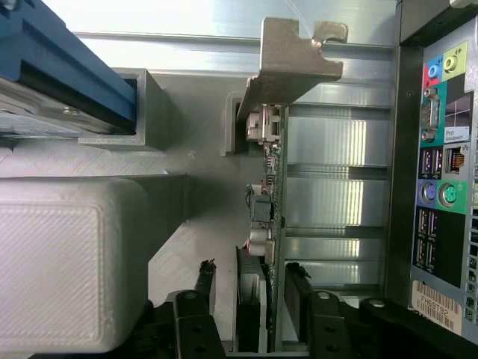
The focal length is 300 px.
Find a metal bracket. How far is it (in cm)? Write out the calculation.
Pixel: (293, 63)
Edges: (260, 68), (337, 79)
Apparent size = sqrt((337 - 260)^2 + (79 - 68)^2) = 78 px
True size ≈ 1.8 cm
Distance from the camera = focal length * true size / apparent size = 300 * 1.8 / 78 = 6.9 cm
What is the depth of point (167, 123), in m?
0.183
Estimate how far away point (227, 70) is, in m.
0.189
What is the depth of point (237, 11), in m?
0.187
